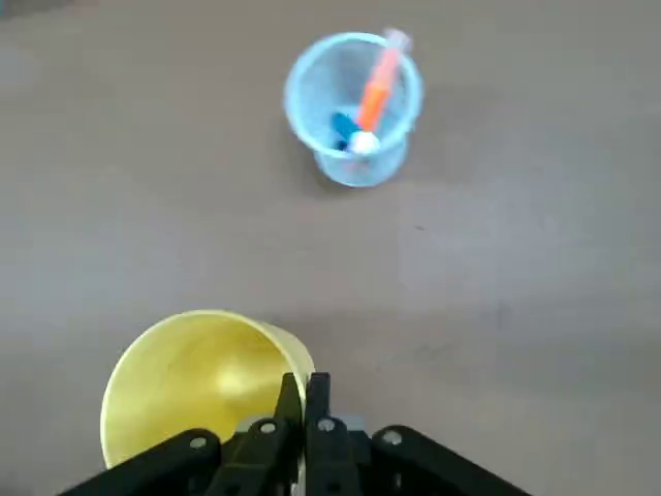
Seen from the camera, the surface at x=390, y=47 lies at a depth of 0.259 m.
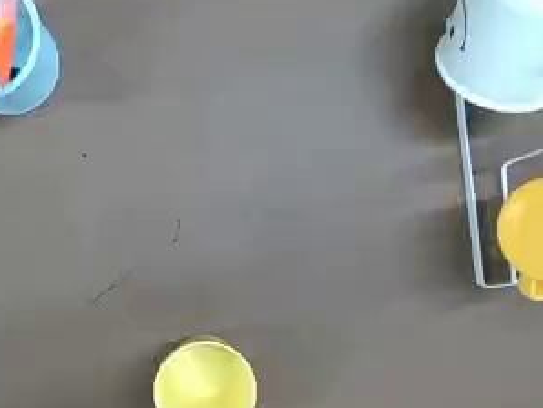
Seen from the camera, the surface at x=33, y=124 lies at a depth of 0.570 m.
